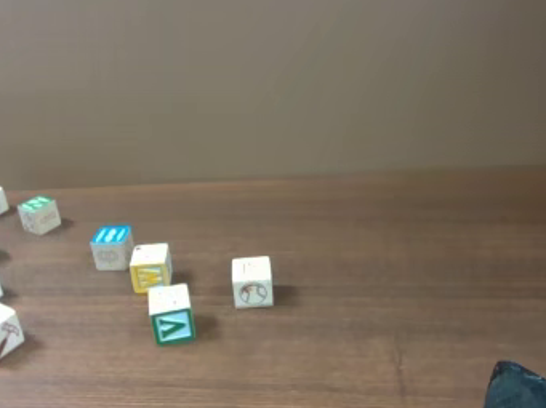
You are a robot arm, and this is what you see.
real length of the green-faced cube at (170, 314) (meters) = 0.04
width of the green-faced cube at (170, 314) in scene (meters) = 0.03
